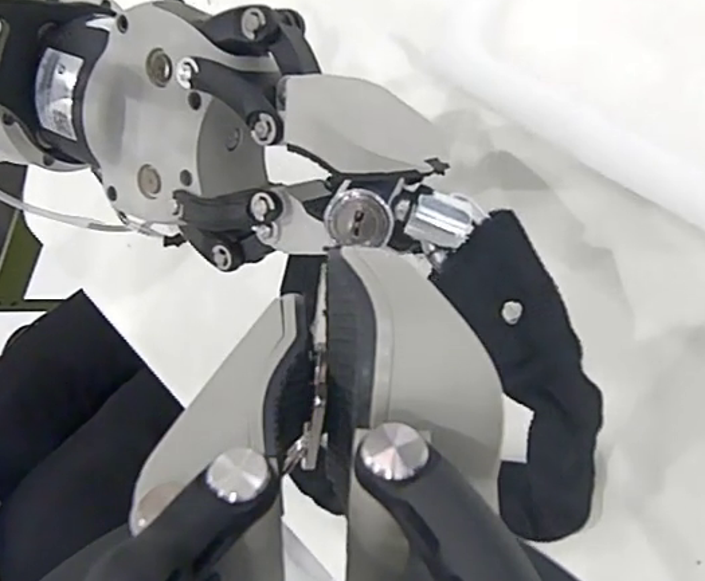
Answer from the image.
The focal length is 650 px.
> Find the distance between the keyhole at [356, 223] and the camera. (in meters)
0.186 m
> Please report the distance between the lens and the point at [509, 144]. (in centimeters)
27.8 cm
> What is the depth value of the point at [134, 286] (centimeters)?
48.3 cm
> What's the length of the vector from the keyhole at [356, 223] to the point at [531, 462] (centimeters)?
12.4 cm
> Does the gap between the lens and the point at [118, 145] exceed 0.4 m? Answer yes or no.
no
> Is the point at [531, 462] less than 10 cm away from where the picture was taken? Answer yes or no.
no
